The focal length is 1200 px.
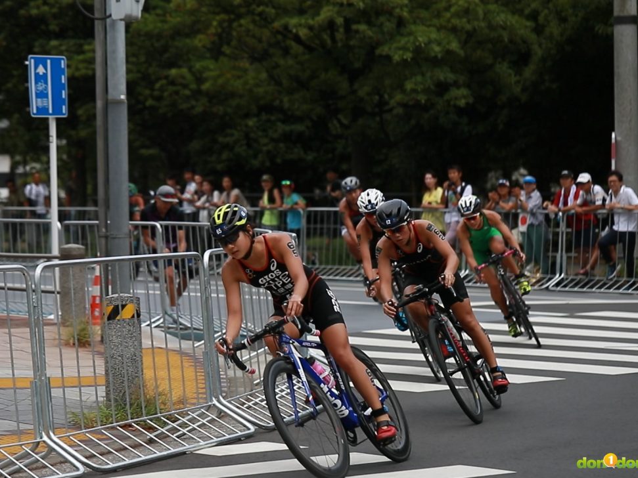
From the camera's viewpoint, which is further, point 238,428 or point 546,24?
point 546,24

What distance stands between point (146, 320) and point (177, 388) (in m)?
0.70

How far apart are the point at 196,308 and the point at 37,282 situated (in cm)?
193

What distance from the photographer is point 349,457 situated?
25.2 feet

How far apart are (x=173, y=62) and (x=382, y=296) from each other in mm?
28196

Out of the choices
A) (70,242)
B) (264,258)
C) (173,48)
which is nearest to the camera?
(264,258)

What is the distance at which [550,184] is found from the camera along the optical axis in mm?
30440

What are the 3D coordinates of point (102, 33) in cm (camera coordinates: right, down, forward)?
(-204, -194, 1134)

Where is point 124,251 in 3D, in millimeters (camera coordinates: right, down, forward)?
(-1660, 104, 10261)

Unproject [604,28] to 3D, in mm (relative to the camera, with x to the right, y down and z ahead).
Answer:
(5898, -4346, 24846)

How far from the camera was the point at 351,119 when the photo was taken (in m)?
29.8

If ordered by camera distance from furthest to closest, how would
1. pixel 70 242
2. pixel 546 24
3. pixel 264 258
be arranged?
pixel 546 24 > pixel 70 242 > pixel 264 258

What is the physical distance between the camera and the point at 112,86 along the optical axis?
10260mm

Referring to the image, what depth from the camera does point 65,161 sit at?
143 feet

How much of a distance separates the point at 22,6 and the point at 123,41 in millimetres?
28075

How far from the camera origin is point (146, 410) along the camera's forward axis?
338 inches

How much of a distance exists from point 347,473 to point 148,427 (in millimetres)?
1891

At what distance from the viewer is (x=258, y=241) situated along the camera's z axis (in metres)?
7.61

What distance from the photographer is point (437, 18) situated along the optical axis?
27086 millimetres

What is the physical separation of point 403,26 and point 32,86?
525 inches

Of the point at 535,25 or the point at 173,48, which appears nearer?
the point at 535,25

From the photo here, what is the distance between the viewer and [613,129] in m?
27.8
